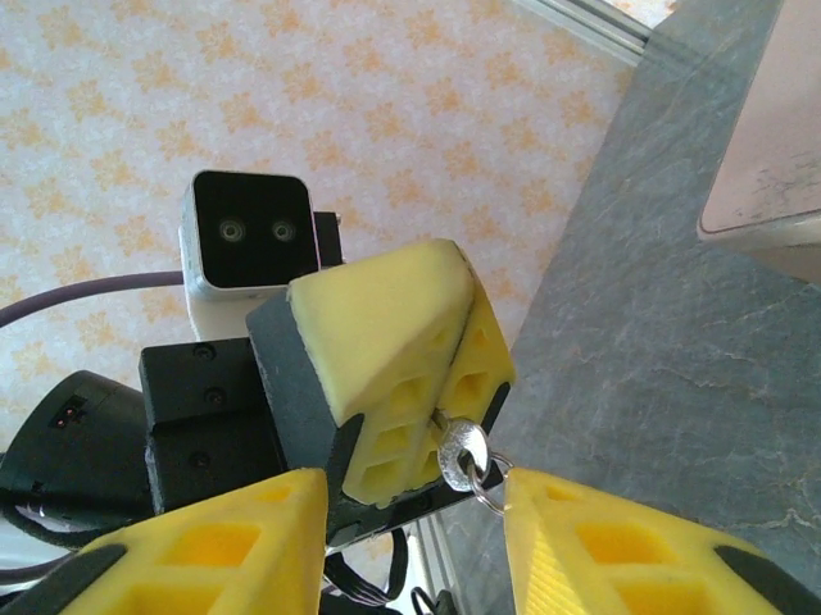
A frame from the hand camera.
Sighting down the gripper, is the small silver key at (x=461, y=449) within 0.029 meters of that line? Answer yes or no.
Yes
